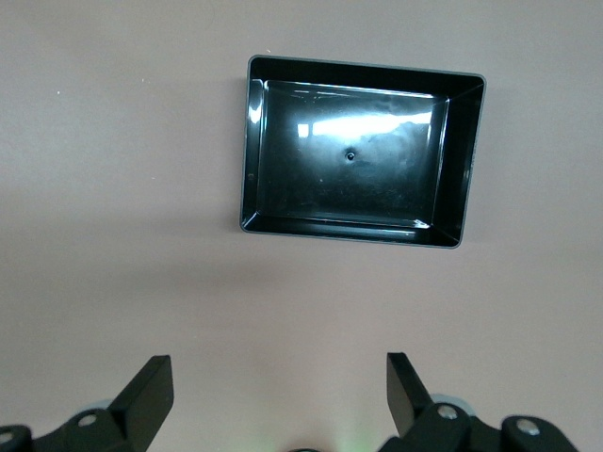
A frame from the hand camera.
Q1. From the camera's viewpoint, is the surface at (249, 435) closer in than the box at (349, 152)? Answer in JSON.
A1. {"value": false}

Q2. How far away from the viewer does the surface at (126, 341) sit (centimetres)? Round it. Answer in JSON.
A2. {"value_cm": 66}

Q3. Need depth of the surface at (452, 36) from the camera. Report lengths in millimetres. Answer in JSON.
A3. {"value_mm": 559}

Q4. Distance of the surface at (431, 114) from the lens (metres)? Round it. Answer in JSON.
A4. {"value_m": 0.58}

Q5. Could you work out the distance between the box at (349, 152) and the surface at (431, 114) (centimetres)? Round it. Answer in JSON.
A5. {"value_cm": 14}

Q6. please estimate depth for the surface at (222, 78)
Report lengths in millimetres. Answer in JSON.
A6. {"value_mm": 575}

